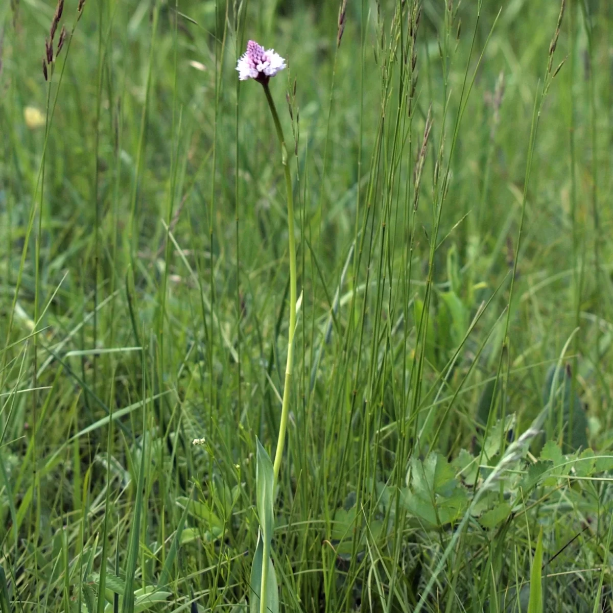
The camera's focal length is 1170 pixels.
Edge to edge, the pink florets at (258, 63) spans 0.03m.
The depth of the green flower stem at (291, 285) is 0.72m.
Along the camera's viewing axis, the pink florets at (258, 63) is 0.70m out.
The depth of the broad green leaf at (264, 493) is 0.71m.
